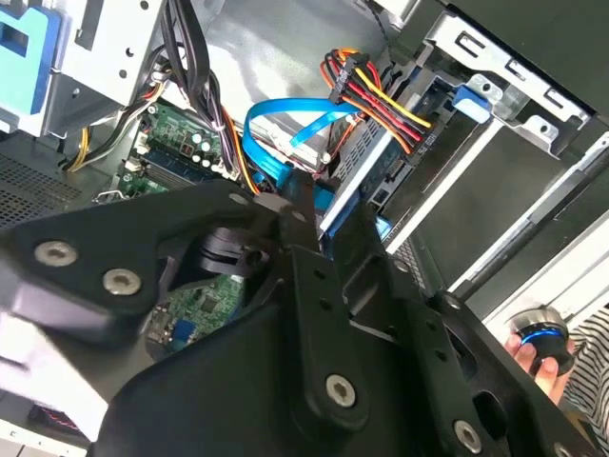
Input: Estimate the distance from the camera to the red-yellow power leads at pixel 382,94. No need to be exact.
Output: 17 cm
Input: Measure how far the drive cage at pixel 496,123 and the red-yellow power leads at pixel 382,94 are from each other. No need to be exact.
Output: 6 cm
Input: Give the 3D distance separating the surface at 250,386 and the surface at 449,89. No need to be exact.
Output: 16 cm
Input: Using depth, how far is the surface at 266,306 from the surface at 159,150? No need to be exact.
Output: 28 cm
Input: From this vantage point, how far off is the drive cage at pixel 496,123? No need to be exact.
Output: 18 cm
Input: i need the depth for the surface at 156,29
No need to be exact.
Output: 16 cm
